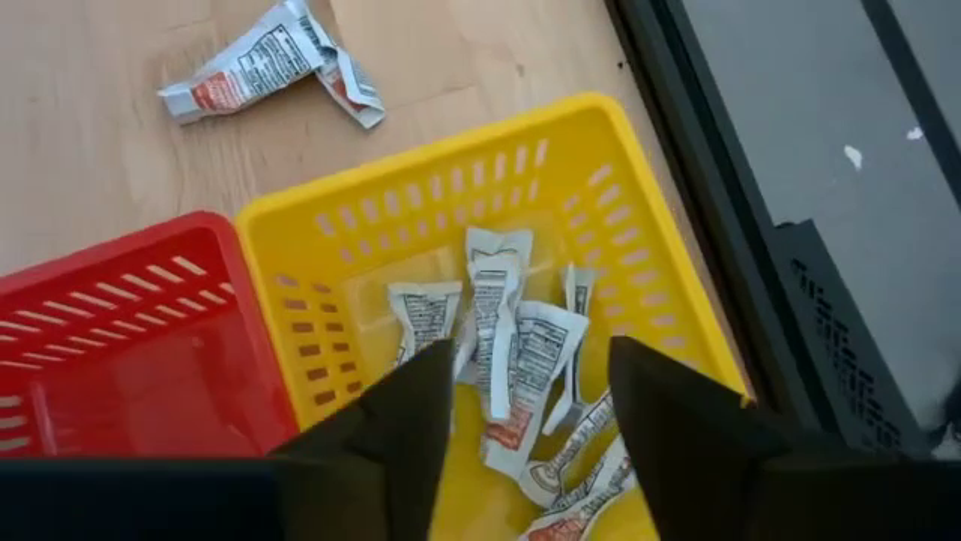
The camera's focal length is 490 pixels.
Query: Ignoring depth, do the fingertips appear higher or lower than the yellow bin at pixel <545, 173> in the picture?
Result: Lower
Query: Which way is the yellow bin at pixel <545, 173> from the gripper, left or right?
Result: Right
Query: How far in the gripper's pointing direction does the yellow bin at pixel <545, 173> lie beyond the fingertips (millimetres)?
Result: 65 mm
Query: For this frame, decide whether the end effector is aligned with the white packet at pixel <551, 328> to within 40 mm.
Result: Yes
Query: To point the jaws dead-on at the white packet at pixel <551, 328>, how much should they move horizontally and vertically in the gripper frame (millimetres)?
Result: Right by 13 mm, down by 21 mm
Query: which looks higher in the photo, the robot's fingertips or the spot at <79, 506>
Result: The robot's fingertips
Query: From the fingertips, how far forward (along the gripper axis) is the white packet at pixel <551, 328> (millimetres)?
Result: 55 mm
